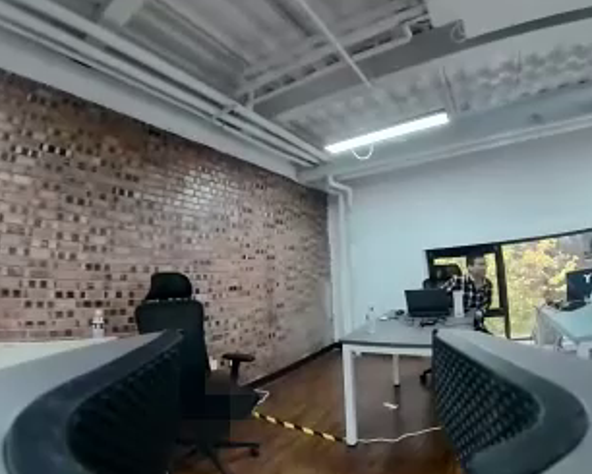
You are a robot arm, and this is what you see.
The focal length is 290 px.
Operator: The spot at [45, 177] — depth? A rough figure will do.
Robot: About 144 cm.
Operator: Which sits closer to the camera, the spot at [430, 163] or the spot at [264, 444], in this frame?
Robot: The spot at [264, 444].
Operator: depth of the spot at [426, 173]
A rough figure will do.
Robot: About 346 cm.
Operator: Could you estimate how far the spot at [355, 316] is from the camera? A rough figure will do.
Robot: About 367 cm.
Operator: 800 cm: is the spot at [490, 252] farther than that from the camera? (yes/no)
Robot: No.
